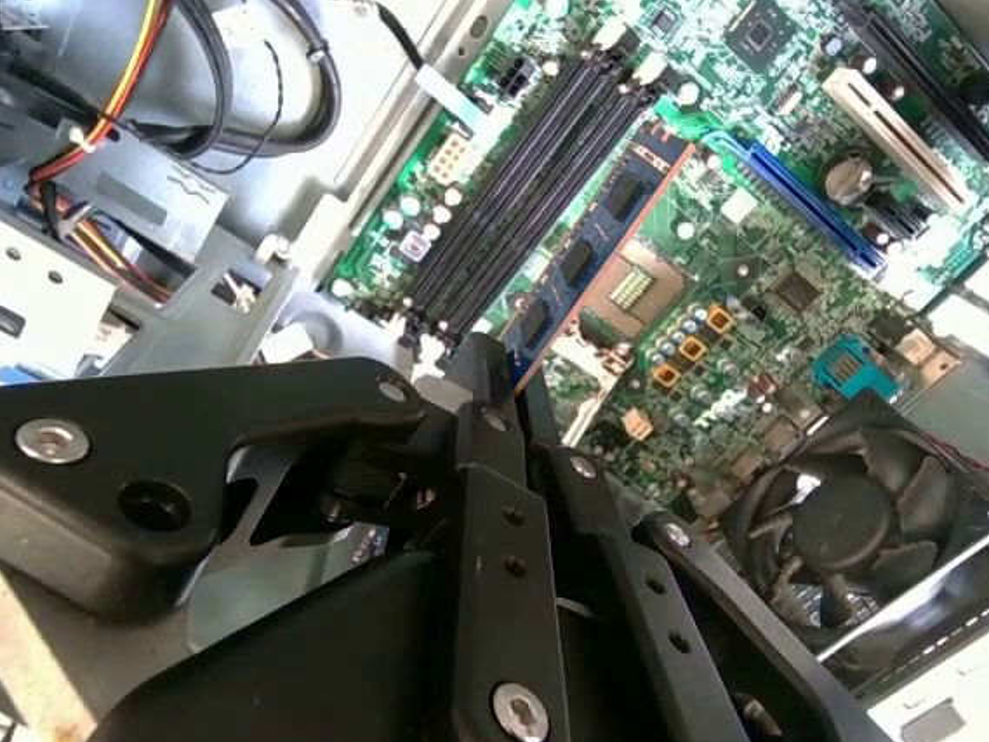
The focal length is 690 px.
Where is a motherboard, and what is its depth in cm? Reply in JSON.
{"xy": [706, 195], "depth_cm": 30.5}
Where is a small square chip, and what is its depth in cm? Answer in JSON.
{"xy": [760, 33], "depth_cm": 27.3}
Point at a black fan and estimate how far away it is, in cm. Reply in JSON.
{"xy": [868, 508], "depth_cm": 27.0}
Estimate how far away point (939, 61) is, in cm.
27.9
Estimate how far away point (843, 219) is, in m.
0.309
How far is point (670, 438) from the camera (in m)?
0.370
